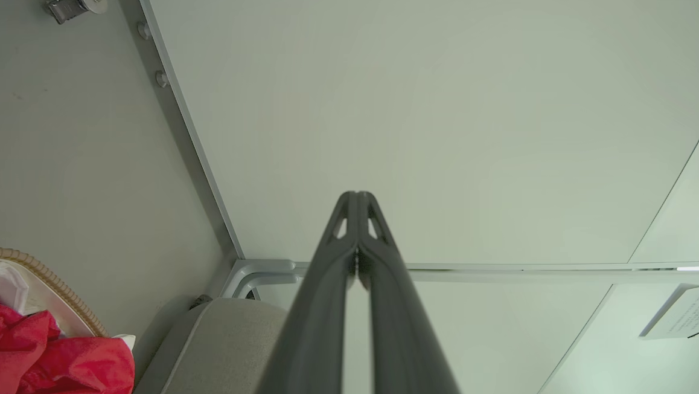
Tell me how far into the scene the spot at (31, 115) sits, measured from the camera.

Approximately 0.367 meters.

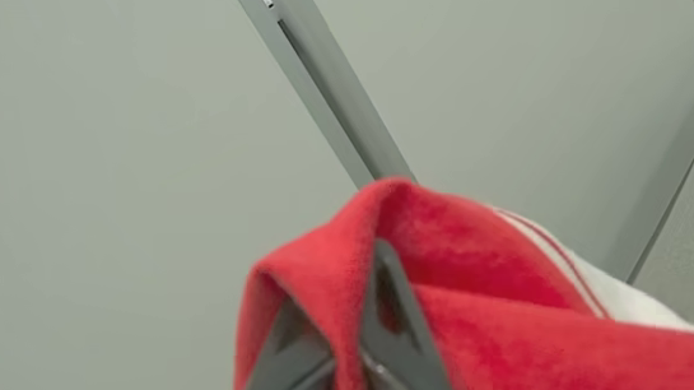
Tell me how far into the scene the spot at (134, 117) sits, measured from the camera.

Approximately 0.534 meters.

